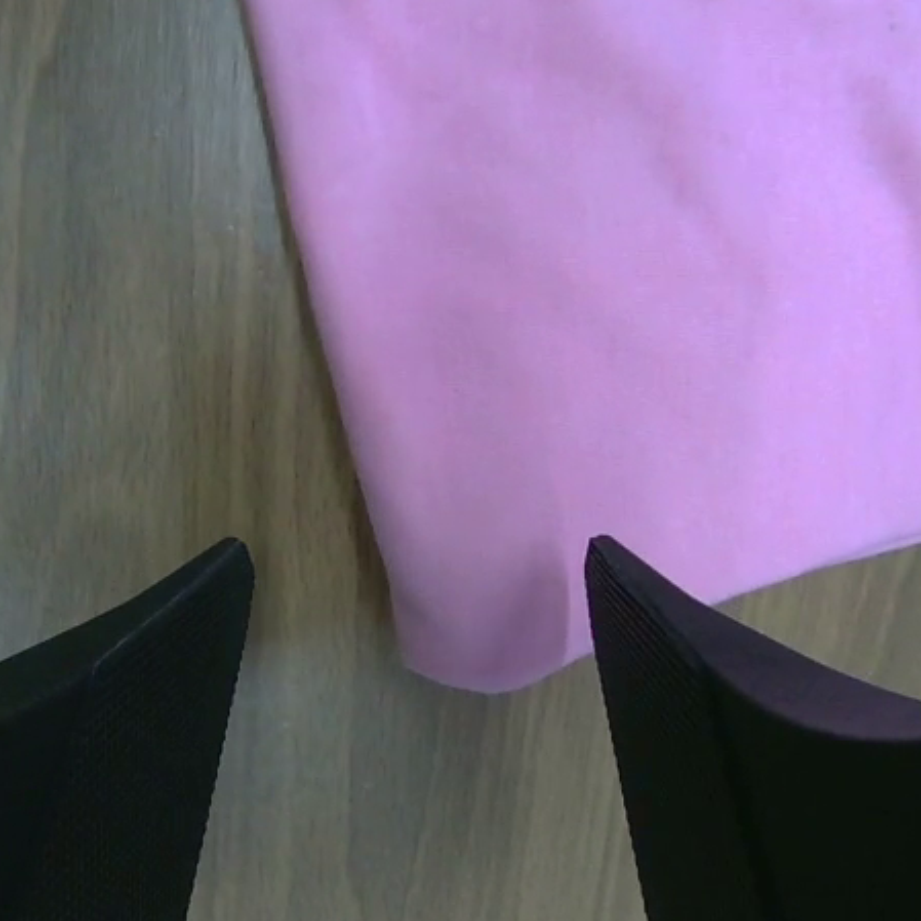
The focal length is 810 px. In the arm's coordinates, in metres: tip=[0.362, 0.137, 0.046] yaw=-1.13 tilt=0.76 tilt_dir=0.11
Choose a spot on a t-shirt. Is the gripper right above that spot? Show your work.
T-shirt: pixel (665, 261)
Spot straight below the gripper: (384, 524)
Error right in the image ≈ 0.067 m
Error up in the image ≈ 0.055 m
Image right, in the arm's axes = (cos(yaw), sin(yaw)) = (cos(-1.13), sin(-1.13)) = (0.427, -0.904)
Image up, in the arm's axes = (-sin(yaw), cos(yaw)) = (0.904, 0.427)
Move = error right × image right + error up × image up = 0.067 × (0.427, -0.904) + 0.055 × (0.904, 0.427) = (0.078, -0.037) m
New position = tip + move = (0.362, 0.137) + (0.078, -0.037) = (0.440, 0.100) m
Distance to move = √(0.078² + (-0.037)²) = 0.086 m
Lined up (within 0.02 m)? 0.086 ≥ 0.02, so no
